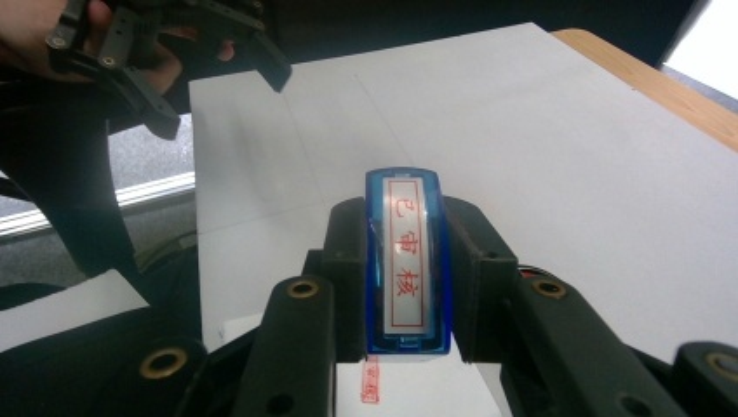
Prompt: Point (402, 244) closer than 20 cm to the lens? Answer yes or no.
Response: Yes.

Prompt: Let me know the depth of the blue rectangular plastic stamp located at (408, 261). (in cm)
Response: 9.0 cm.

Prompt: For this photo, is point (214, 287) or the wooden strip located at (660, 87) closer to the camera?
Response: Point (214, 287).

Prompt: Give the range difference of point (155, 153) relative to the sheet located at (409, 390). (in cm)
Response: 126.9 cm.

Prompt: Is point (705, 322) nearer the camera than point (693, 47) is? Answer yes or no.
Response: Yes.

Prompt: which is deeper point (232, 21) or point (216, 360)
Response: Point (232, 21).

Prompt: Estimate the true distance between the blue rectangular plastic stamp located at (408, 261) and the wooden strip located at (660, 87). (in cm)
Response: 54.0 cm.

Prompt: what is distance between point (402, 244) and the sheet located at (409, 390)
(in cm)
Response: 17.1 cm.

